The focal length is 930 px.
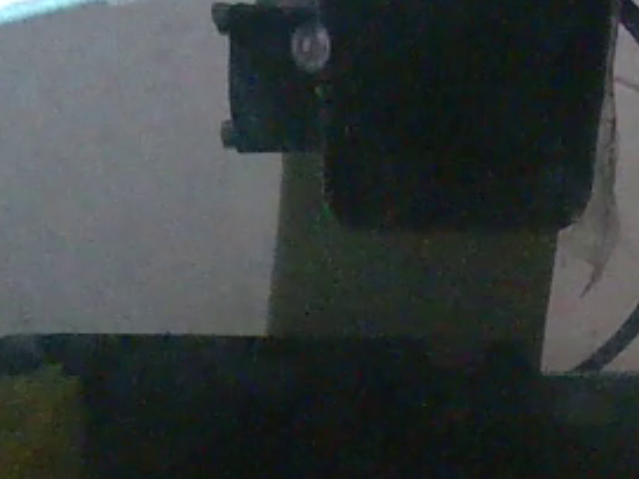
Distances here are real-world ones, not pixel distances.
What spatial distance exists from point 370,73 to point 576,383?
0.034 meters

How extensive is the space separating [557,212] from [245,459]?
0.121 feet

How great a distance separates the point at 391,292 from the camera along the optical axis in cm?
8.4

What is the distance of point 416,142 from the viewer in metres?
0.082

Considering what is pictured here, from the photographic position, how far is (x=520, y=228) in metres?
0.082

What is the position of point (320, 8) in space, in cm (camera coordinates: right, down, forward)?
(0.0, -1.9, 8.1)

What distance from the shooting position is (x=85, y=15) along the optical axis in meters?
0.084

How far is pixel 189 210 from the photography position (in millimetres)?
85

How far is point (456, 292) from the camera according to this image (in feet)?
0.273

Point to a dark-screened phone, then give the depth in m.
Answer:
(337, 407), 0.085 m

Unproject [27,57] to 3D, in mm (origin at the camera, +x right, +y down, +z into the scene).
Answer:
(-26, -16, 85)

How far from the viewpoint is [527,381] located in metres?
0.084

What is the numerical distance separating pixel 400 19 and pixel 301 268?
2.3 cm

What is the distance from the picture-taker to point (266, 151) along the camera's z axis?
0.083 m

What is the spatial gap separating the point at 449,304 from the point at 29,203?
3.9cm
